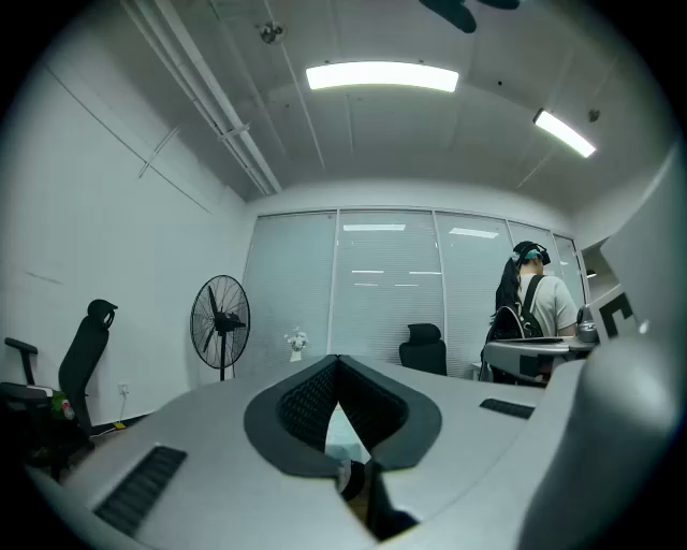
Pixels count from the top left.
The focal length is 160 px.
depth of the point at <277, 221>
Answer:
The camera is 185.9 centimetres from the point at <277, 221>.
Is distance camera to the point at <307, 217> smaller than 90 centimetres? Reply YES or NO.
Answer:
NO
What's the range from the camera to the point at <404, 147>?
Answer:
192.8 centimetres.
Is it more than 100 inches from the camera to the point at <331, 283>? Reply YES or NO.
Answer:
NO
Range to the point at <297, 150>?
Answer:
Roughly 210.5 centimetres from the viewpoint.
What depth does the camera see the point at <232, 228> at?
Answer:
Roughly 176.3 centimetres from the viewpoint.
